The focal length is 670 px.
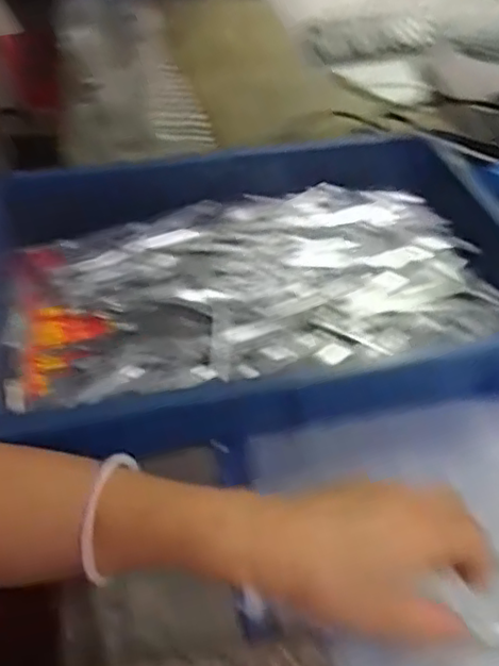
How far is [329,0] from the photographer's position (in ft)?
3.730

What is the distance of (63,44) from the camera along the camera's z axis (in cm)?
105.0

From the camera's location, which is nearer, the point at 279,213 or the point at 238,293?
the point at 238,293

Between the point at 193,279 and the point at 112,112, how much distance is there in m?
0.403

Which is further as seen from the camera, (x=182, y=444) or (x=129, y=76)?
(x=129, y=76)

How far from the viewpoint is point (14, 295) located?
1.902 feet

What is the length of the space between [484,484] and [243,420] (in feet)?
0.540

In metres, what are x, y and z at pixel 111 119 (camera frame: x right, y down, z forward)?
(-0.182, -0.282, 0.873)

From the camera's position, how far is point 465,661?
38.1 cm

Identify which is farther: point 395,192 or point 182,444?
point 395,192

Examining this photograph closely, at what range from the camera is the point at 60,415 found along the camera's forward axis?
0.405 meters

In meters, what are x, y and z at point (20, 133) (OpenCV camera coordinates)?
(-0.500, -0.437, 1.449)

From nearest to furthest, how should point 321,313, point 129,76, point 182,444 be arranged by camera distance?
point 182,444 < point 321,313 < point 129,76

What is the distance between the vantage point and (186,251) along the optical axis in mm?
610

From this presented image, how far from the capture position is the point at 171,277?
0.591 meters

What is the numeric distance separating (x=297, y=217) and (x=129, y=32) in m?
0.652

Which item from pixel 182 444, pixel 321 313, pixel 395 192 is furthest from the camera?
pixel 395 192

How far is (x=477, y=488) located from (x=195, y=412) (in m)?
0.192

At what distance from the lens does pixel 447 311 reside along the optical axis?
1.778ft

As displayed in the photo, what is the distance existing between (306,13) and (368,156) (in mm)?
602

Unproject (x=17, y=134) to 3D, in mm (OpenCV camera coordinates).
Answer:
(-507, -435, 1449)

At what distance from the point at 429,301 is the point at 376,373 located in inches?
5.38

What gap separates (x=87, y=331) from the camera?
1.815 ft
